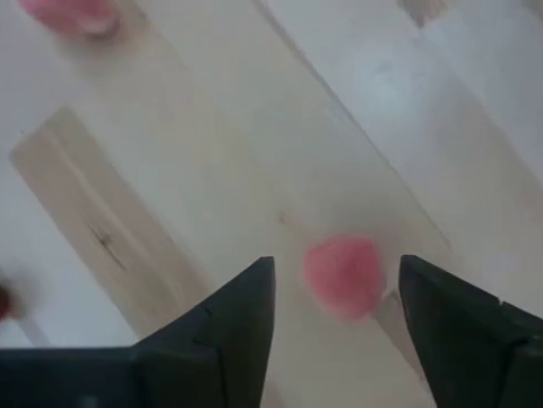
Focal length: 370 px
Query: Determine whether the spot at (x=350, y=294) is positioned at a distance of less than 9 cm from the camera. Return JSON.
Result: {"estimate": false}
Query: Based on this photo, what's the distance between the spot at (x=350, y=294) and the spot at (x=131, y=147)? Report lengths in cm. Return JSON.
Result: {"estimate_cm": 11.4}
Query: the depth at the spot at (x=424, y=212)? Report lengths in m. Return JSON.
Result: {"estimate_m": 0.147}
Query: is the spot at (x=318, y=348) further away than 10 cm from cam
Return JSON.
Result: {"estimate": true}
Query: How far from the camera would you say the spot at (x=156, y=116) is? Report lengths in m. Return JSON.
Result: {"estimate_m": 0.167}
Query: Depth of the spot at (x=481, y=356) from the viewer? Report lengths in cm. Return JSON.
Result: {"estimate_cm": 6.2}
